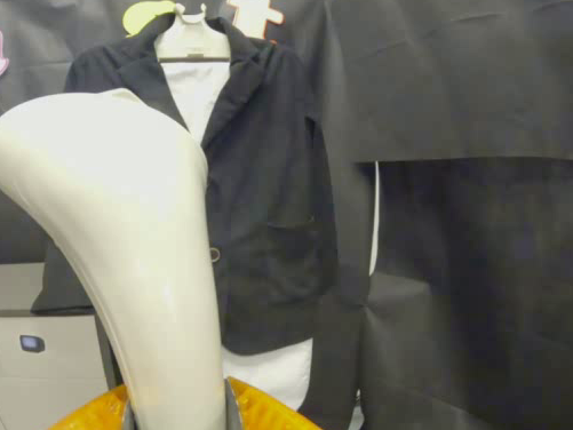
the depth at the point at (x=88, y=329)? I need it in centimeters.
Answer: 50.6
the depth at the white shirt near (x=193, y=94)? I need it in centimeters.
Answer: 56.9
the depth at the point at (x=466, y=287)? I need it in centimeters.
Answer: 92.1
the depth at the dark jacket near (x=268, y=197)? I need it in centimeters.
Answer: 60.8
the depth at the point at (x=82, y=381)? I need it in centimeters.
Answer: 50.7
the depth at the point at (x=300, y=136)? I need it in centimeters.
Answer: 64.0
